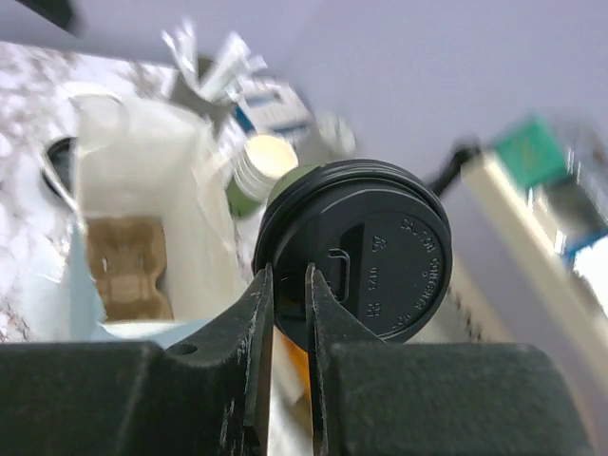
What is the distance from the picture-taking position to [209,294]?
366mm

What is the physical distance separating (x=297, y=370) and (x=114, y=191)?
1.161ft

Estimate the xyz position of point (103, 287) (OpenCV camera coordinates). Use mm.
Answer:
(-257, 73, 468)

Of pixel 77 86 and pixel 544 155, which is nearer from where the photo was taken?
pixel 544 155

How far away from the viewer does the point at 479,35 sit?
0.597m

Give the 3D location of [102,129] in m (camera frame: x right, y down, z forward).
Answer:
(-0.203, -0.100, 0.367)

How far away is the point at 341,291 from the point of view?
155mm

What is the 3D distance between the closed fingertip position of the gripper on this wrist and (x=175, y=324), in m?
0.170

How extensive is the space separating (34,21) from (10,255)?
1.389ft

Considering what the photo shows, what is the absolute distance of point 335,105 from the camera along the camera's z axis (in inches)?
33.32

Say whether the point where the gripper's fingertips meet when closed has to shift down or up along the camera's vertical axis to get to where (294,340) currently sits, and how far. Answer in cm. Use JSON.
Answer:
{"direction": "down", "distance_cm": 2.6}

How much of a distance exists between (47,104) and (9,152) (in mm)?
115

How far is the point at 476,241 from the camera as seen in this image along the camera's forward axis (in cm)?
63.2

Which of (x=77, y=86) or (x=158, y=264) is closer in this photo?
(x=158, y=264)

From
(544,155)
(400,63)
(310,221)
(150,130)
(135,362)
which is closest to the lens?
(135,362)

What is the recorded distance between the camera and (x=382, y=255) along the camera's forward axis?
152mm

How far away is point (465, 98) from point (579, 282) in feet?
1.491

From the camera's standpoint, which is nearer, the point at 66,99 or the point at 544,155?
the point at 544,155

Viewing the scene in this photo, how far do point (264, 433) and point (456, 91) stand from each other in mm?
669

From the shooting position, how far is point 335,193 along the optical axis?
0.459 ft

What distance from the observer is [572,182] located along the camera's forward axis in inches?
10.80

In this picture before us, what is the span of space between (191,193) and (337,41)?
0.580 meters

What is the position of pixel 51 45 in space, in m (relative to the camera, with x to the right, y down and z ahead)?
(-0.462, -0.335, 0.669)

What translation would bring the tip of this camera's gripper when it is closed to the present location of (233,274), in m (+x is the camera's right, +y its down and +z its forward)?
(-0.058, 0.019, 0.176)

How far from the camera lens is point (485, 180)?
11.26 inches

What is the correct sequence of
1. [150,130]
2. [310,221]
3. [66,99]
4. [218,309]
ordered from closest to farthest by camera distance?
[310,221]
[218,309]
[150,130]
[66,99]

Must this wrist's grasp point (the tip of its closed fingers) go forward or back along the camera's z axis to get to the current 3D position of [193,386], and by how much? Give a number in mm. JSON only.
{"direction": "back", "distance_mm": 104}
